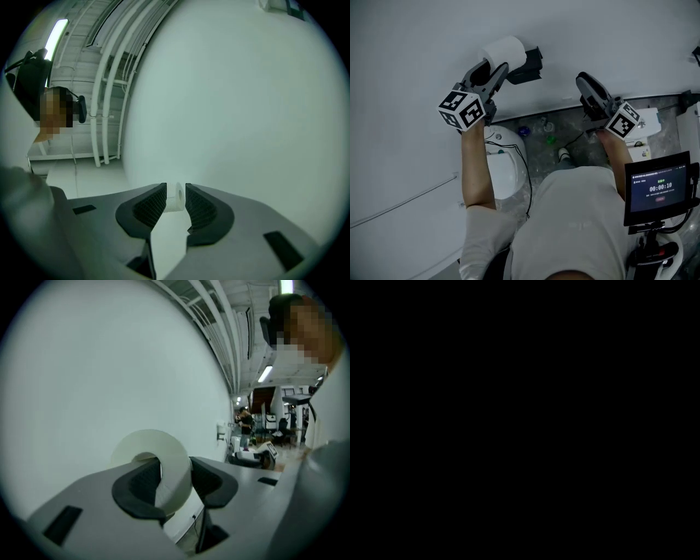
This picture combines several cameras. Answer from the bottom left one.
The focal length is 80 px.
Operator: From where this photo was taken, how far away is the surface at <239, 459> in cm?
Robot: roughly 16.8 centimeters
